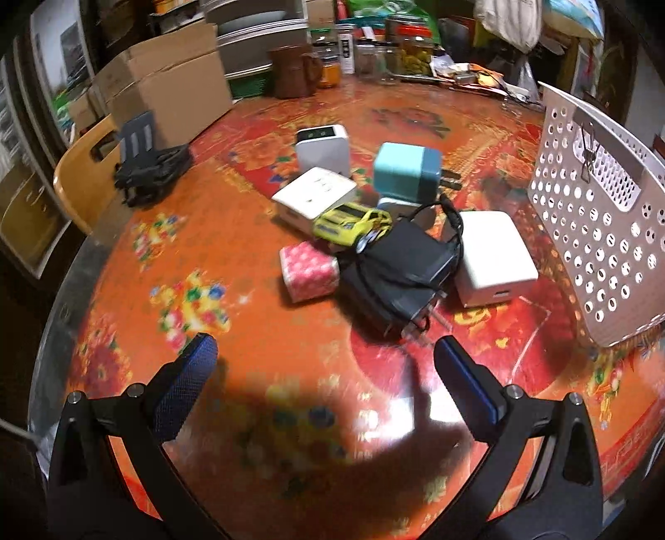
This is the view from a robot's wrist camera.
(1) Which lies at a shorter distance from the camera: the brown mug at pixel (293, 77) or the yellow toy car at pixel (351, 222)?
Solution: That's the yellow toy car.
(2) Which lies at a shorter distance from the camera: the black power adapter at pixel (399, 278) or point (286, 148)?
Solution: That's the black power adapter at pixel (399, 278).
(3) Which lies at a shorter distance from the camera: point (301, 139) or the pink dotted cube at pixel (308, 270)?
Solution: That's the pink dotted cube at pixel (308, 270).
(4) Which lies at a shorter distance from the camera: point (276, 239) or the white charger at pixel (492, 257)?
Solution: That's the white charger at pixel (492, 257).
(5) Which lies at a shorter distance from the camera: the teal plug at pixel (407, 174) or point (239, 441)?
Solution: That's point (239, 441).
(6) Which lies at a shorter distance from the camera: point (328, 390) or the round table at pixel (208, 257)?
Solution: That's point (328, 390).
